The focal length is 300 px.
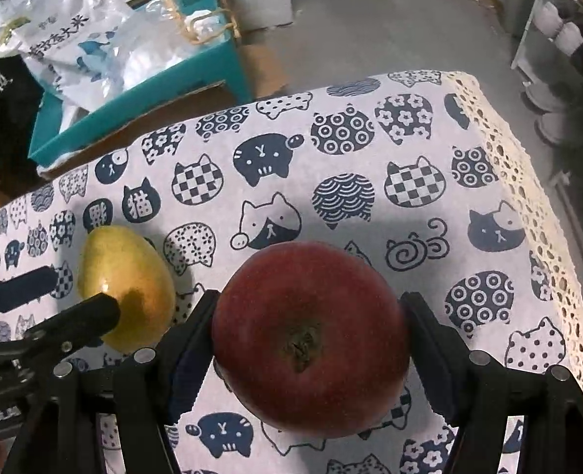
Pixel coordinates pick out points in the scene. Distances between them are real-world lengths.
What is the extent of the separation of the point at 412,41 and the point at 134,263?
98.3 centimetres

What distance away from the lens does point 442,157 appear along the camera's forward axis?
179mm

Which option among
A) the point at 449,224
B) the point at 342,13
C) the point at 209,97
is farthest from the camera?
the point at 342,13

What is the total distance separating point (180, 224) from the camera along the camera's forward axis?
0.210 metres

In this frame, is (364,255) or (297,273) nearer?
(297,273)

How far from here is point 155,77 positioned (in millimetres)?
304

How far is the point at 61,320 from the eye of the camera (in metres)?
0.098

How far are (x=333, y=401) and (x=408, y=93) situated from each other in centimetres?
19.6

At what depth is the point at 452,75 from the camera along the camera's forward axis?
18.6 centimetres

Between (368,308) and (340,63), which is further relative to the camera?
(340,63)

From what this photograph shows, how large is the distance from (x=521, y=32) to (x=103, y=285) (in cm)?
132.2

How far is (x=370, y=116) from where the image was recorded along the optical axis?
187 mm

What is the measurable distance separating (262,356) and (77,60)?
0.475m

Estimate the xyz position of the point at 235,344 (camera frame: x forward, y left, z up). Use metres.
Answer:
(0.084, 0.017, -0.031)

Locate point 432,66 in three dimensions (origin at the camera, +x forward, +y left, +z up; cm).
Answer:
(70.1, -39.9, 48.8)

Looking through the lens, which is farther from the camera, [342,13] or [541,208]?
[342,13]

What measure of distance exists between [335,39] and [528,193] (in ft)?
2.852

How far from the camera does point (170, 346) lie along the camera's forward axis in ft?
0.264

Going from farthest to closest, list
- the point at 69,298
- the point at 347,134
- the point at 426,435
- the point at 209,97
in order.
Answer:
the point at 209,97 → the point at 69,298 → the point at 347,134 → the point at 426,435

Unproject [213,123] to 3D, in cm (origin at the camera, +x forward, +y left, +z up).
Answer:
(20.9, 5.9, 8.3)

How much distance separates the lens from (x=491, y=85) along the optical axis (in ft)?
2.129

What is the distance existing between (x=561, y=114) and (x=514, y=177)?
2.450 ft

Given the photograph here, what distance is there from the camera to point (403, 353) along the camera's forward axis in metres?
0.082
